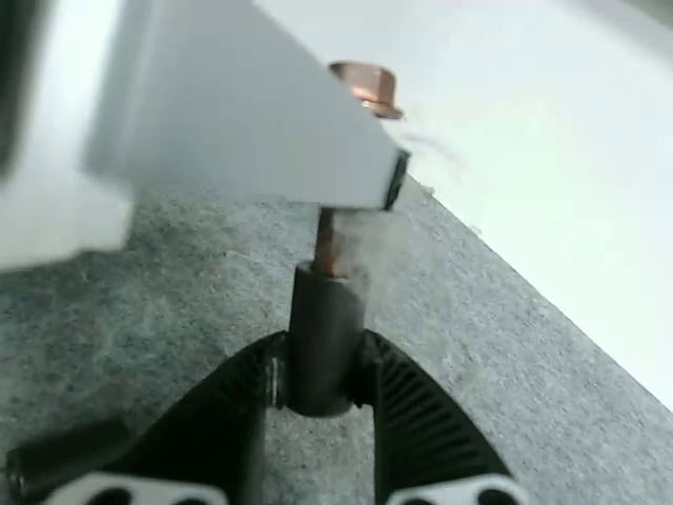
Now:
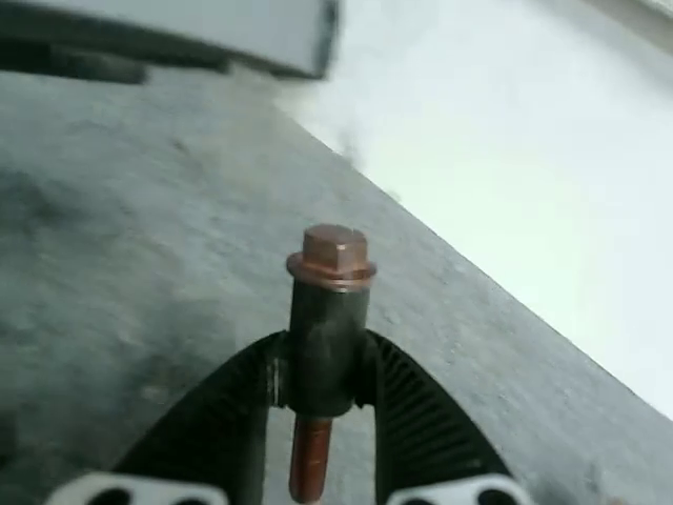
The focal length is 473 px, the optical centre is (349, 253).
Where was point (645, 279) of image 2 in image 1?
out of view
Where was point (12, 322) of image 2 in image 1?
[135, 333]
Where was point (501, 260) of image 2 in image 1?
[589, 306]
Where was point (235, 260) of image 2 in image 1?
hidden
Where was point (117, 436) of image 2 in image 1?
hidden
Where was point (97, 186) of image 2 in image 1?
[208, 209]
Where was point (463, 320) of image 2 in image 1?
[548, 367]
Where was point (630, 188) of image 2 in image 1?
out of view
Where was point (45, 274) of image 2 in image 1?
[164, 289]
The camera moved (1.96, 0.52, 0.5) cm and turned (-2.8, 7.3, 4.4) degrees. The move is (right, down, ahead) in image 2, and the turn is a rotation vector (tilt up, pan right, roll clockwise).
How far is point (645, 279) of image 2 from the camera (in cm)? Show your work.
In image 1: out of view, so can't triangulate
Depth by eye ≈ 40.7 cm
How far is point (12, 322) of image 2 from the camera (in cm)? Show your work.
In image 1: (135, 333)
Lens distortion: small
With the camera's turn undone = (135, 333) rotated by (2.8, -7.3, -4.4) degrees = (66, 334)
Disparity in x = 66 − 12 = 54 px
Pixels from centre = 66 − 349 = -283 px
Depth = (focal length × move right − pixels from centre × move ahead) ÷ disparity = (473 × 1.96 − (-283) × 0.5) ÷ 54 = (927.08 − (-141.5)) ÷ 54 = 1068.58 ÷ 54 = 19.8 cm
